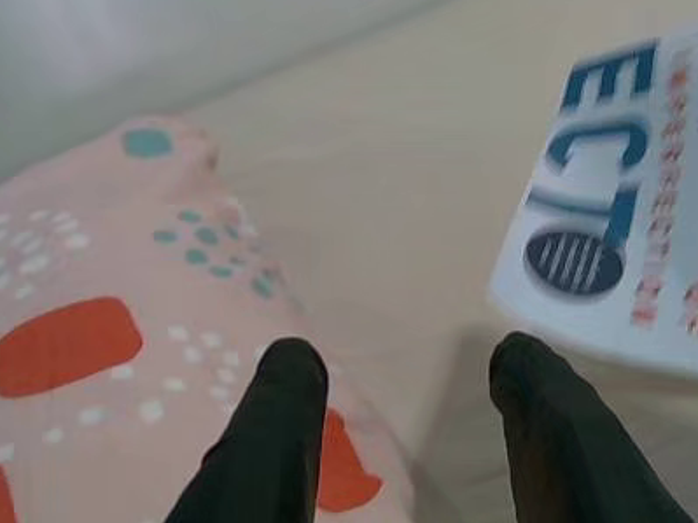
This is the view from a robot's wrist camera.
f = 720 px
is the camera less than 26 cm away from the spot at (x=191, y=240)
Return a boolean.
False
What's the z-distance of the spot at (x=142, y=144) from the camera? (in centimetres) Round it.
Maybe 50 cm.
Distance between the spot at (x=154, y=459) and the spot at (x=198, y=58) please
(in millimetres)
That's roughly 662 mm.
